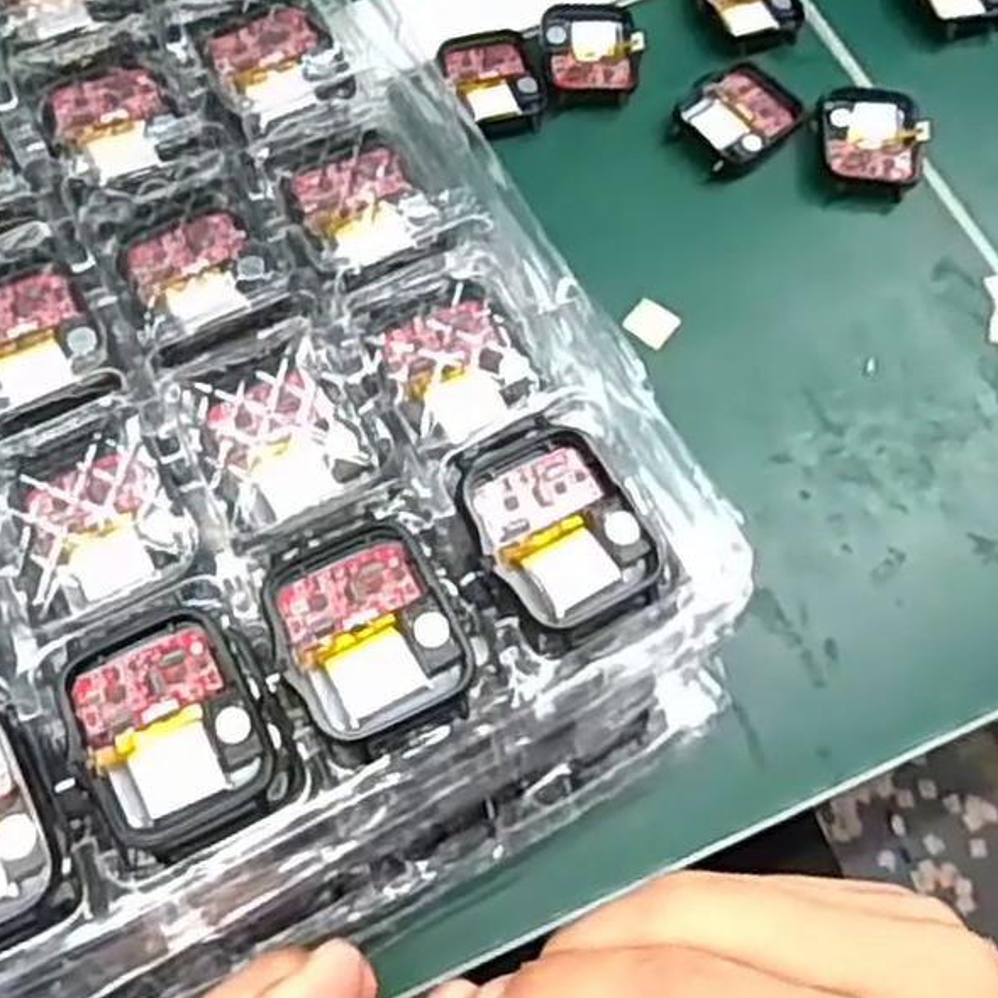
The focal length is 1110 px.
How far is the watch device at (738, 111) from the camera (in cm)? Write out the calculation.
Endpoints: (712, 172), (794, 94)
True size ≈ 4.3 cm
Size in pixels = √((794 - 712)² + (172 - 94)²) = 113 px
Distance from the camera = focal length × true size / size in pixels = 1110 × 4.3 / 113 = 42.2 cm
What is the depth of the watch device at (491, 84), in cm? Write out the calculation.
Endpoints: (475, 34), (511, 133)
True size ≈ 4.1 cm
Size in pixels = √((511 - 475)² + (133 - 34)²) = 105 px
Distance from the camera = focal length × true size / size in pixels = 1110 × 4.1 / 105 = 43.3 cm
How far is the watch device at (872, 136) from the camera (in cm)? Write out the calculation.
Endpoints: (816, 138), (930, 138)
True size ≈ 4.3 cm
Size in pixels = 930 - 816 = 114 px
Distance from the camera = focal length × true size / size in pixels = 1110 × 4.3 / 114 = 41.9 cm
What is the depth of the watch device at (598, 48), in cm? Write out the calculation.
Endpoints: (539, 47), (645, 47)
True size ≈ 4.2 cm
Size in pixels = 645 - 539 = 106 px
Distance from the camera = focal length × true size / size in pixels = 1110 × 4.2 / 106 = 44.0 cm
